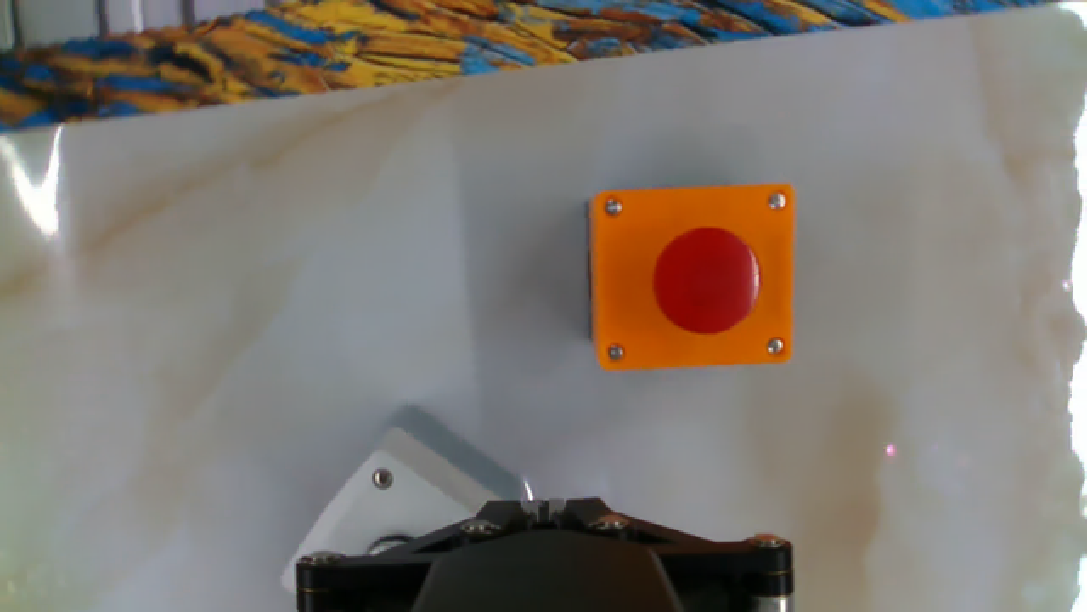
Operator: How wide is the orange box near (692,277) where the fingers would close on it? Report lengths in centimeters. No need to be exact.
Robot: 8 cm
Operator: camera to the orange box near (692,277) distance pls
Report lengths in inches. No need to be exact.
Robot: 11 in
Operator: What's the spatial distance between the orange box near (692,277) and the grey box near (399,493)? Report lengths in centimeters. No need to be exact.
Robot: 14 cm
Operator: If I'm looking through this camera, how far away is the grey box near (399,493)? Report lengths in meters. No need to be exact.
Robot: 0.31 m
